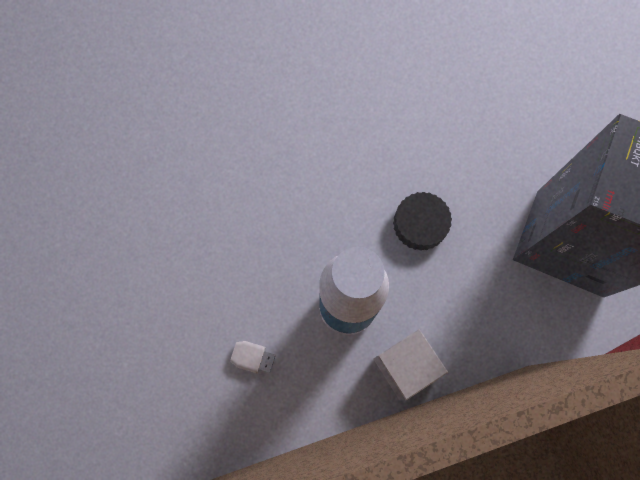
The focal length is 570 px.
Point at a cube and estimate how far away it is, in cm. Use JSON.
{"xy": [410, 365], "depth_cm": 40.3}
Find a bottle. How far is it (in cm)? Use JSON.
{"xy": [353, 290], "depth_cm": 32.1}
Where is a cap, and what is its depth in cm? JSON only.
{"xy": [422, 221], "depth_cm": 45.3}
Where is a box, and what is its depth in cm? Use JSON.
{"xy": [590, 215], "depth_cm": 33.9}
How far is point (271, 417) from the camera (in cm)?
42.8
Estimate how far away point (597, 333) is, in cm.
44.5
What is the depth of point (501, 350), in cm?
44.2
